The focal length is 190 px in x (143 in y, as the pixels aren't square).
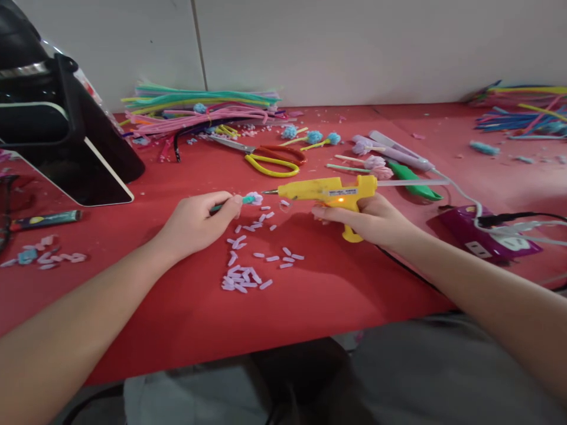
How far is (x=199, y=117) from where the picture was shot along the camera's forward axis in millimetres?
352

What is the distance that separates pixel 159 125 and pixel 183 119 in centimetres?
4.5

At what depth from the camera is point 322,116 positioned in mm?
509

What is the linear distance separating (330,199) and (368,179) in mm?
45

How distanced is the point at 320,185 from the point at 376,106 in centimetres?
53.1

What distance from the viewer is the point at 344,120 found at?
509 mm

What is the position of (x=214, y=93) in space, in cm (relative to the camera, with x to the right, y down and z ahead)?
(-14.0, -32.0, 37.7)

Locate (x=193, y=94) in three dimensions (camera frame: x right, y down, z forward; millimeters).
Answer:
(-185, -319, 370)

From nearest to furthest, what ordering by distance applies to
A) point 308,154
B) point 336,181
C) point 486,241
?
point 336,181
point 486,241
point 308,154

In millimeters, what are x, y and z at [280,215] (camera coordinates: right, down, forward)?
(-6, 7, 289)

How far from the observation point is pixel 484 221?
31.1 cm

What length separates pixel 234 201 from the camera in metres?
0.223

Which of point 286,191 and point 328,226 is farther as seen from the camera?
point 328,226

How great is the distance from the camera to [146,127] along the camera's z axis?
315 mm

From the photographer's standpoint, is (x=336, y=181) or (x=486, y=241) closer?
(x=336, y=181)

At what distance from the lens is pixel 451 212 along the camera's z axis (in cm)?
35.1

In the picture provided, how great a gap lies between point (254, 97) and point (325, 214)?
1.298ft

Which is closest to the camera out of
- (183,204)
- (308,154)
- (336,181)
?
(183,204)

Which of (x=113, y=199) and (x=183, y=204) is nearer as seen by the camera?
(x=183, y=204)

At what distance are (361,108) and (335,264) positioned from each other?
569 millimetres

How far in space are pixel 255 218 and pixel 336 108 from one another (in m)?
0.495

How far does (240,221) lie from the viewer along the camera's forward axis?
0.269m

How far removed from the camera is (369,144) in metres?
0.407
